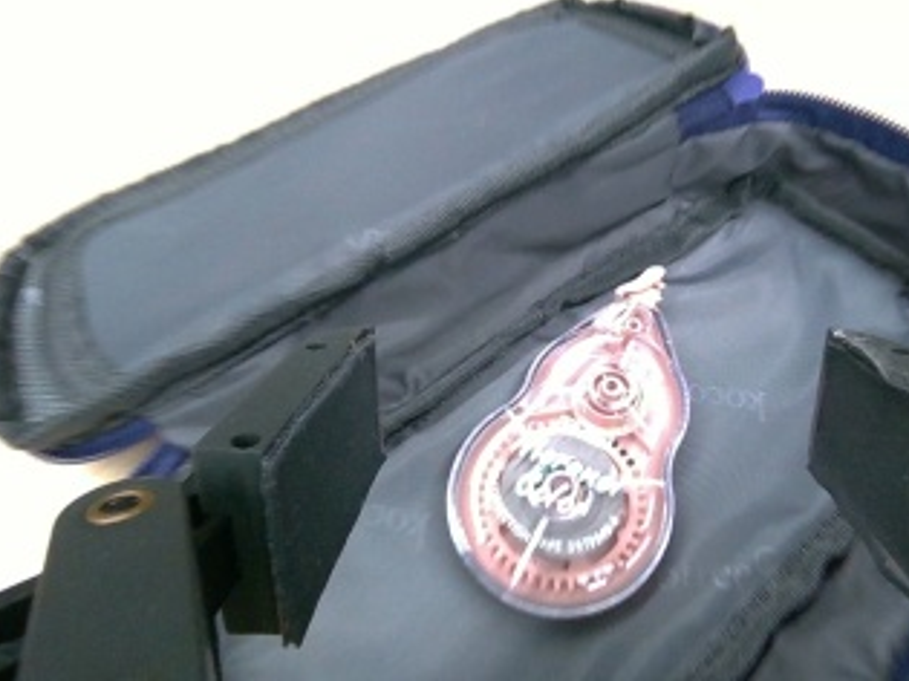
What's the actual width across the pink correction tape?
49 mm
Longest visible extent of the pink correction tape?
73 mm
